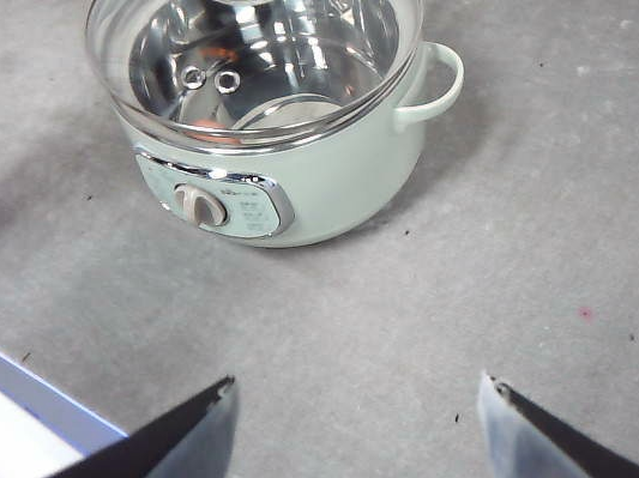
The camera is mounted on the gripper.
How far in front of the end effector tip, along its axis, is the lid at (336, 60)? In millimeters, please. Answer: ~406mm.
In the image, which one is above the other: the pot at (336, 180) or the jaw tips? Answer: The pot at (336, 180).
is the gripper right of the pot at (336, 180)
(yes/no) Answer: Yes.
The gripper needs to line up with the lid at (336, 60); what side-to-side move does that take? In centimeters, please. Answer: Left by 3cm.
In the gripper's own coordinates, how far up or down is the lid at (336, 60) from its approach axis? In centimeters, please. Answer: Up by 8cm.
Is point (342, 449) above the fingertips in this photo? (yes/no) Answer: No.
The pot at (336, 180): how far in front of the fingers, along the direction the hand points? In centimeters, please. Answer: ~27cm.
